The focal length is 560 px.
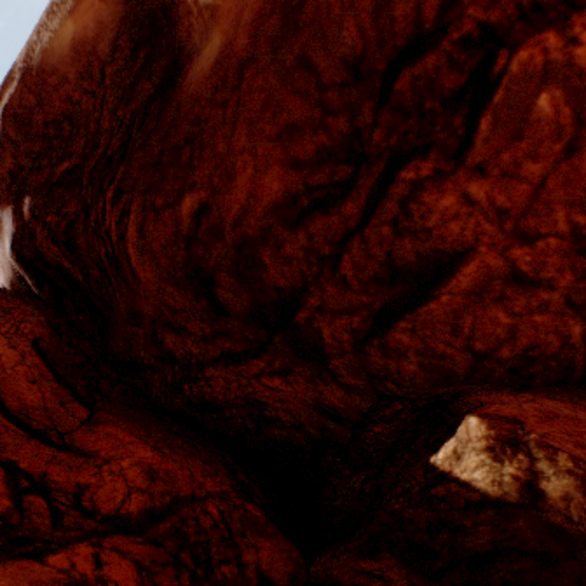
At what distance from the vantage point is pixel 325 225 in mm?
8641

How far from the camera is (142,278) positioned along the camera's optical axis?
10363 mm

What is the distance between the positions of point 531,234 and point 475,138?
135cm

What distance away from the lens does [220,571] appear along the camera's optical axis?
295 inches

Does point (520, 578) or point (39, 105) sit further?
point (39, 105)

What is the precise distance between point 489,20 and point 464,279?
9.62ft

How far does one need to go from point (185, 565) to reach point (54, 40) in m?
10.2

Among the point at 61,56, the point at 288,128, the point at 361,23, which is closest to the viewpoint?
the point at 361,23

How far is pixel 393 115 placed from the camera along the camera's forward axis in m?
7.85

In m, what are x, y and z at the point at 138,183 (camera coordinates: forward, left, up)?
(10.09, 2.80, 1.88)

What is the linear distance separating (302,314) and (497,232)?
2888mm

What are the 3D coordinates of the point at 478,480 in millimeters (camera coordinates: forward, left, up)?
(6451, -2038, -2144)

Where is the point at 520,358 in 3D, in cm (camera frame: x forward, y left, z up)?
(848, -309, -101)

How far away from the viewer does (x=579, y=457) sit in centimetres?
627

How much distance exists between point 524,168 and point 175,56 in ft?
19.5

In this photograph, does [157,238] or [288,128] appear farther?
[157,238]

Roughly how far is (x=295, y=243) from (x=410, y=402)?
2.96 metres

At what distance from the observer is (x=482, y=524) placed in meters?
6.18

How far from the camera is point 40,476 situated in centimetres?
725

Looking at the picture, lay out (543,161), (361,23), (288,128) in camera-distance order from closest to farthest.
(543,161) → (361,23) → (288,128)

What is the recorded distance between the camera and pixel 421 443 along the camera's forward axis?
7.92m

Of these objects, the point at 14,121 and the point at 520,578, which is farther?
the point at 14,121

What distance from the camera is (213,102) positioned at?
938 centimetres
